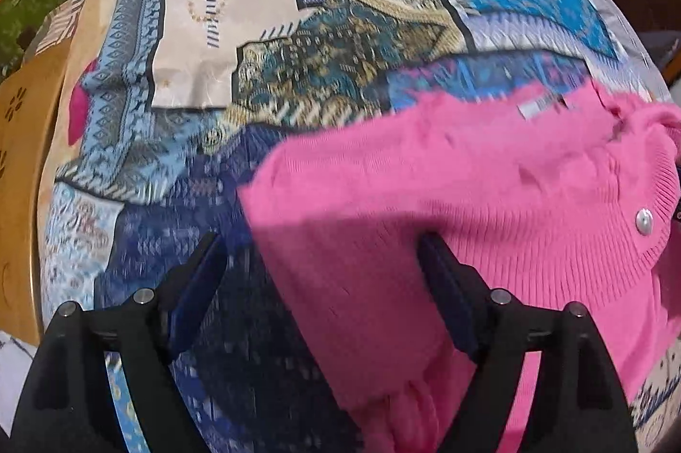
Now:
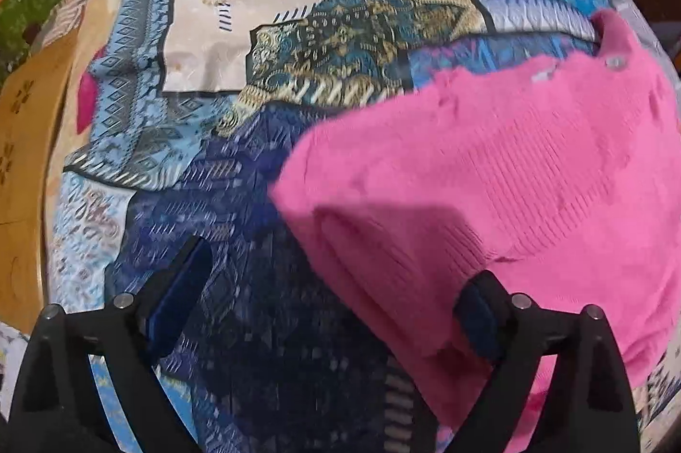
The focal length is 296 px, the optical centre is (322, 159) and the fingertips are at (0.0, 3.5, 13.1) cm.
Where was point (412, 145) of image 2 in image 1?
[381, 168]
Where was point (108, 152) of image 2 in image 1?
[99, 165]
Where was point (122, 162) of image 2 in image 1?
[111, 175]
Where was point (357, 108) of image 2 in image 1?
[334, 130]
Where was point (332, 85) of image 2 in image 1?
[311, 106]
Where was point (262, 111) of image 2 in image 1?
[243, 131]
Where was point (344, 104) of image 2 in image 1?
[323, 125]
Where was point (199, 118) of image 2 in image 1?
[186, 134]
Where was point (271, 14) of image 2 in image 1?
[258, 31]
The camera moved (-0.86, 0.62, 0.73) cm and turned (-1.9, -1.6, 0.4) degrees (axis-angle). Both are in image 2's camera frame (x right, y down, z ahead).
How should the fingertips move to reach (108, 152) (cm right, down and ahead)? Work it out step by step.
Same point in image 1: (99, 165)
Lens distortion: too large to triangulate
Depth ≈ 21.7 cm
Right of the camera ≈ -19.4 cm
Down from the camera ≈ -0.6 cm
From the fingertips = (right, down, depth) - fingertips = (-19.4, -0.6, 21.7) - (0.0, 3.5, 13.1) = (-19.4, -4.1, 8.6) cm
Between the fingers? no
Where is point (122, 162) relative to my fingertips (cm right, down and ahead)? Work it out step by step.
Same point in image 1: (111, 175)
Lens distortion: too large to triangulate
Depth ≈ 21.6 cm
Right of the camera ≈ -17.5 cm
Down from the camera ≈ 0.3 cm
From the fingertips = (right, down, depth) - fingertips = (-17.5, 0.3, 21.6) - (0.0, 3.5, 13.1) = (-17.5, -3.2, 8.5) cm
Between the fingers? no
